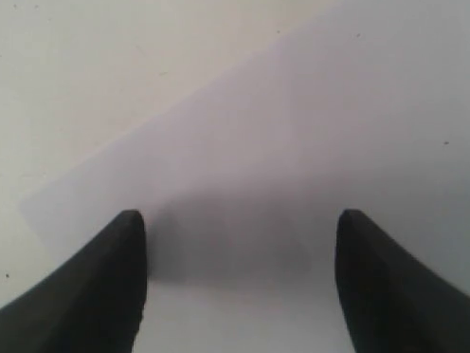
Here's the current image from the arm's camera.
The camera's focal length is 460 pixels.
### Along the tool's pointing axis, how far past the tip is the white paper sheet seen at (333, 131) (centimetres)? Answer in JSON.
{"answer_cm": 2.7}

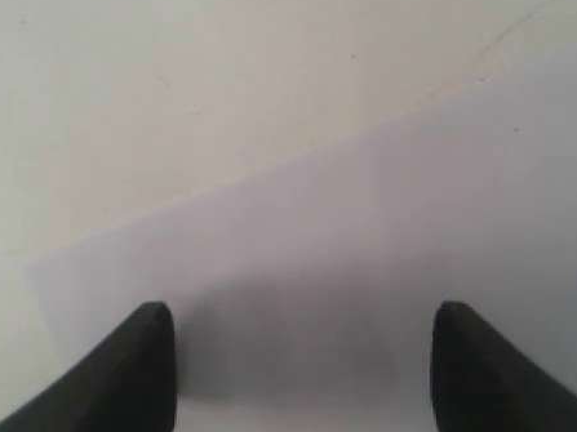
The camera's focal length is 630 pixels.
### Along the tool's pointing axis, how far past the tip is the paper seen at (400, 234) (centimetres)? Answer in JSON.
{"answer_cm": 2.2}

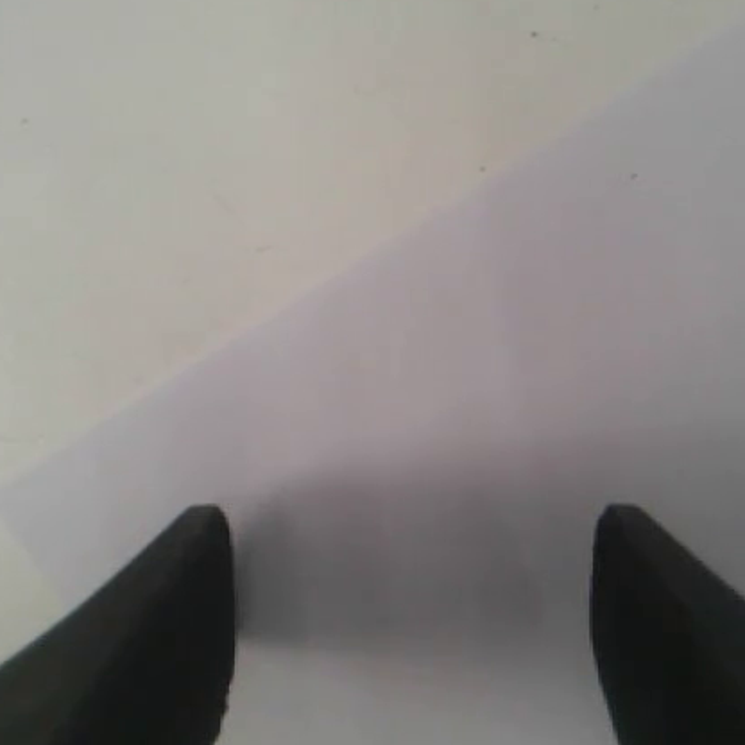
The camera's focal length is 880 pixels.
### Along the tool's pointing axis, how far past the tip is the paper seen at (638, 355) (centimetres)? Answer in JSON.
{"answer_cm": 2.8}

